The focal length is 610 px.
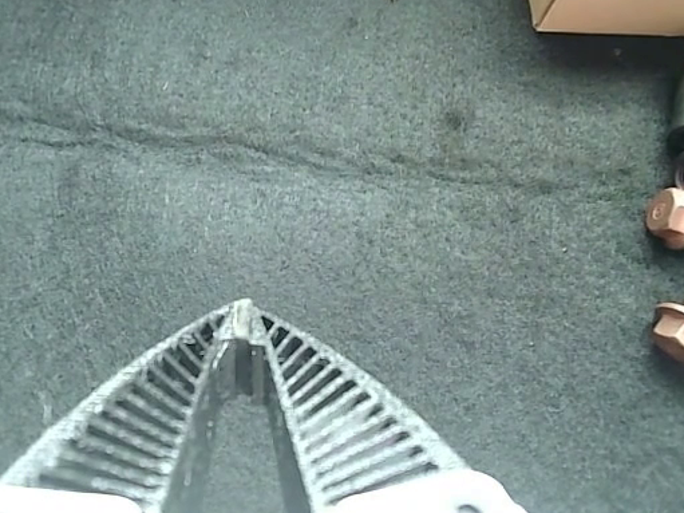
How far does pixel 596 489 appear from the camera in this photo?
0.552ft

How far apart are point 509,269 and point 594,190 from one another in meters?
0.042

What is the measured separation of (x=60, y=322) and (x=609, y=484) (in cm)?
15.3

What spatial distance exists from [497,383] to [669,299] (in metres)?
0.061

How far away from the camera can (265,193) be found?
183 millimetres

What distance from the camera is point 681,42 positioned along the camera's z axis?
0.224 meters

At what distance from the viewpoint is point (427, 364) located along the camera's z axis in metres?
0.172

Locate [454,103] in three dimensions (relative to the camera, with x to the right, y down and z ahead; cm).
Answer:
(3.7, -5.1, 20.4)

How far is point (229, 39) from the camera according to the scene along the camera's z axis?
0.200m

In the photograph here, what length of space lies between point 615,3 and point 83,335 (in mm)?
196

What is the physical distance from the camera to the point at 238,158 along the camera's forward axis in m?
0.185

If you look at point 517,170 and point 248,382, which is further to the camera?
point 517,170

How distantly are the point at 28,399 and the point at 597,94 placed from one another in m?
0.201

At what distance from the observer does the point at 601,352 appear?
18.1cm

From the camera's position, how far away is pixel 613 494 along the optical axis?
0.552 feet

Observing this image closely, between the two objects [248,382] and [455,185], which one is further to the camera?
[455,185]

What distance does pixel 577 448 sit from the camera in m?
0.171

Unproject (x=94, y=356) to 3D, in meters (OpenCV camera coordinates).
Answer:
(-0.066, 0.027, 0.161)

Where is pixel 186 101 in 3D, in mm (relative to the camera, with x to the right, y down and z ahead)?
(-50, -50, 190)

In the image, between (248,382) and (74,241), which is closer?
(248,382)

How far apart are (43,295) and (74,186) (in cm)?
3.4
